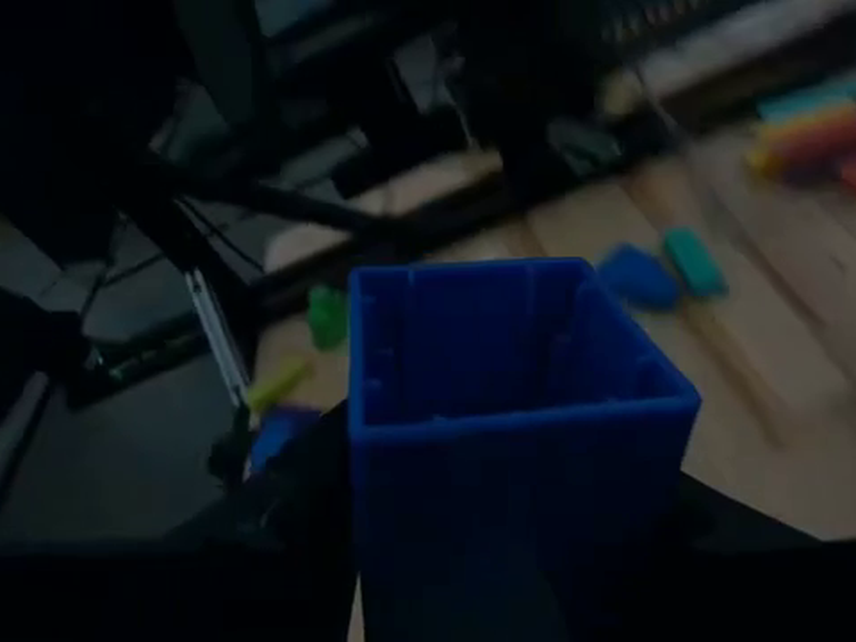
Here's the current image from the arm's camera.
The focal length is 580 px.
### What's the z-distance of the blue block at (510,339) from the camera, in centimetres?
Close to 8.4 centimetres.

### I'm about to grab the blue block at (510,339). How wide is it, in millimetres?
Maybe 36 millimetres.

